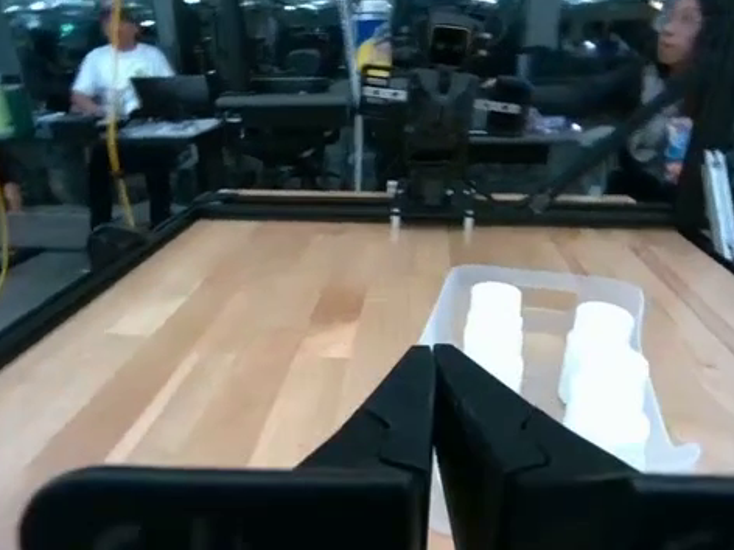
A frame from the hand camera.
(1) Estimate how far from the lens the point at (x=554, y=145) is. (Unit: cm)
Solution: Approximately 106.7 centimeters.
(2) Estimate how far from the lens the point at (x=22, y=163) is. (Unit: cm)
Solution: Approximately 361.1 centimeters.
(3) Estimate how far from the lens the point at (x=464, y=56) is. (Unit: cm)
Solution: Approximately 54.6 centimeters.
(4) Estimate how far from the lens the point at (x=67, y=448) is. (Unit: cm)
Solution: Approximately 33.4 centimeters.
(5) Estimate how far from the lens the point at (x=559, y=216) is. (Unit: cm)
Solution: Approximately 73.0 centimeters.
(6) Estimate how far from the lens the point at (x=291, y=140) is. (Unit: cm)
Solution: Approximately 118.5 centimeters.
